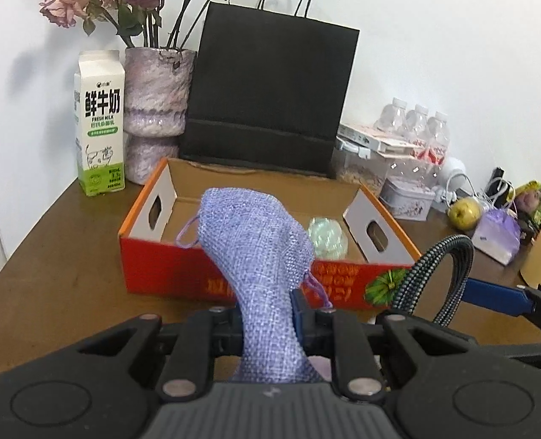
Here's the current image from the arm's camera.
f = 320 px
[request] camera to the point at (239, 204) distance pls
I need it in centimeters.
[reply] 17.2 cm
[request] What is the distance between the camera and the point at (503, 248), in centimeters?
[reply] 50.4 cm
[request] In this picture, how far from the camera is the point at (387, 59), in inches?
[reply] 22.7 in
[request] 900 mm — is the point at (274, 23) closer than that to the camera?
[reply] Yes
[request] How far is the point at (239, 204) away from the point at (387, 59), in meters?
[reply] 0.585 m
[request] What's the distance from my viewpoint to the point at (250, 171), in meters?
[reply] 0.488 m
